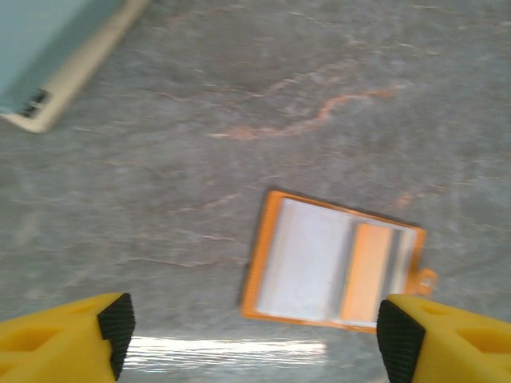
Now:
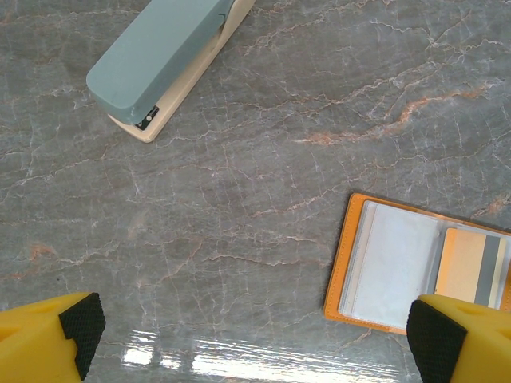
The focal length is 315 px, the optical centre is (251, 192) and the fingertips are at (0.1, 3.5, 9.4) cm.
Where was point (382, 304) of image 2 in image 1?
[297, 299]
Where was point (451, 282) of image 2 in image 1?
[359, 274]
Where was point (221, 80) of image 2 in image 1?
[128, 65]
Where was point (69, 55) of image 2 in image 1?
out of view
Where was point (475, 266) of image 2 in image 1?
[380, 258]
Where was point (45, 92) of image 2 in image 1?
out of view
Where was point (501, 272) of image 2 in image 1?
[403, 262]
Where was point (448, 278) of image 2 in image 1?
[357, 271]
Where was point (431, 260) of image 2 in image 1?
[342, 255]
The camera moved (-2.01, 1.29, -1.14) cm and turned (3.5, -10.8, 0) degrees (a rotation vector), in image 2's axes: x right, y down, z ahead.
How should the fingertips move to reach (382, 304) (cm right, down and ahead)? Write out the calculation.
Match in image 1: (297, 299)
Lens distortion: small
Without the rotation = (297, 299) rotated by (-3.5, 10.8, 0) degrees = (362, 327)
Disparity in y = 327 − 304 = 23 px
Pixels from centre = 327 − 192 = 135 px
Depth = (focal length × move down − pixels from centre × move ahead) ÷ disparity = (315 × 1.29 − 135 × (-1.14)) ÷ 23 = (406.35 − (-153.9)) ÷ 23 = 560.25 ÷ 23 = 24.4 cm
Right of the camera = (x − centre x) × depth ÷ focal length = (382 − 251) × 24.4 ÷ 315 = 10.1 cm
Down from the camera = (y − centre y) × depth ÷ focal length = (304 − 192) × 24.4 ÷ 315 = 8.7 cm
From the fingertips = (right, down, depth) − fingertips = (10.1, 8.7, 24.4) − (0.1, 3.5, 9.4) = (10.0, 5.2, 15.0) cm
Is that point where the fingertips would close? no
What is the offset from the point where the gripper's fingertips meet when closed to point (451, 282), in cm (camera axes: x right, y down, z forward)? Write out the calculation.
Match in image 1: (359, 274)
Lens distortion: small
Without the rotation = (359, 274) rotated by (-3.5, 10.8, 0) degrees = (434, 303)
Disparity in y = 303 − 282 = 21 px
Pixels from centre = 303 − 192 = 111 px
Depth = (focal length × move down − pixels from centre × move ahead) ÷ disparity = (315 × 1.29 − 111 × (-1.14)) ÷ 21 = (406.35 − (-126.54)) ÷ 21 = 532.89 ÷ 21 = 25.4 cm
Right of the camera ≈ 16.3 cm
Down from the camera ≈ 7.3 cm
From the fingertips = (right, down, depth) − fingertips = (16.3, 7.3, 25.4) − (0.1, 3.5, 9.4) = (16.2, 3.8, 16.0) cm
Is that point where the fingertips would close? no
